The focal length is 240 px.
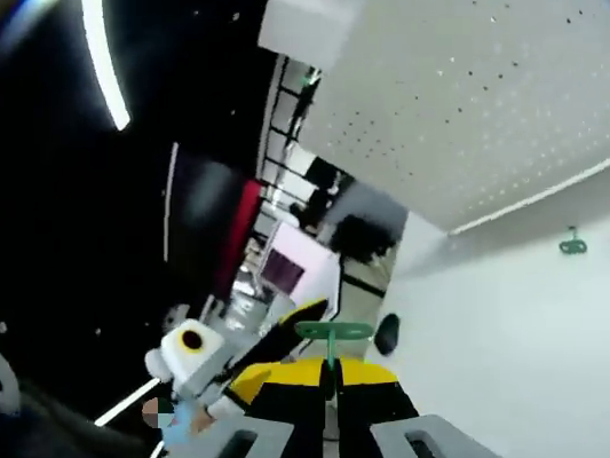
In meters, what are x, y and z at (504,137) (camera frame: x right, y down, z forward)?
(0.254, -0.127, 0.221)

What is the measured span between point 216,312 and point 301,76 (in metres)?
5.256

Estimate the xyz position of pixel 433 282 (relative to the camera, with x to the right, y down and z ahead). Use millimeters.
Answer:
(266, 110, 448)

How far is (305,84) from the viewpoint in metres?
3.446

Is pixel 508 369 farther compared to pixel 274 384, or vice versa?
pixel 508 369

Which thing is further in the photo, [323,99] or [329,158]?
[329,158]

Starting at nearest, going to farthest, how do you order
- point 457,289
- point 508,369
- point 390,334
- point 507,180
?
1. point 508,369
2. point 507,180
3. point 457,289
4. point 390,334

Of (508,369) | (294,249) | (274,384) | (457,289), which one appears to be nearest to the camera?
(274,384)

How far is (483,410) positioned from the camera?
0.178 m

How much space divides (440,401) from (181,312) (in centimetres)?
551.0

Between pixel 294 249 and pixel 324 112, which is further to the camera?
pixel 294 249

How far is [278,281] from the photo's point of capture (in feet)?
3.264

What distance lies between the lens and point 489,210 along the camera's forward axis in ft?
1.122

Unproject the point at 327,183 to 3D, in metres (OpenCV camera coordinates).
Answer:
(0.287, -0.581, 3.068)

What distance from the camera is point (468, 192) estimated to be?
0.339m

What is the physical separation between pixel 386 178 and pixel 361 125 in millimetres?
119

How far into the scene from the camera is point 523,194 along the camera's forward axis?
0.873 feet

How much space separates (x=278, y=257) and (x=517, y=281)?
0.804m

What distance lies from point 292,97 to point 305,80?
456mm

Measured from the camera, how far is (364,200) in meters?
2.477

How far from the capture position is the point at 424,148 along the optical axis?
0.317 metres

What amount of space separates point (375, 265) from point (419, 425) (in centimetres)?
288.3

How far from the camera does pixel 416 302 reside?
468 millimetres
